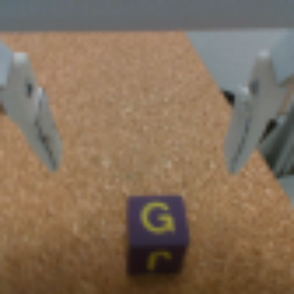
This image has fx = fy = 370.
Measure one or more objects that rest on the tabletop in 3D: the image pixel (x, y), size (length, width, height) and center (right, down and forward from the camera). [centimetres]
purple letter cube: [159, 229]; [3.4, 3.4, 3.6]; [0.5, 5.6, 22.9] cm

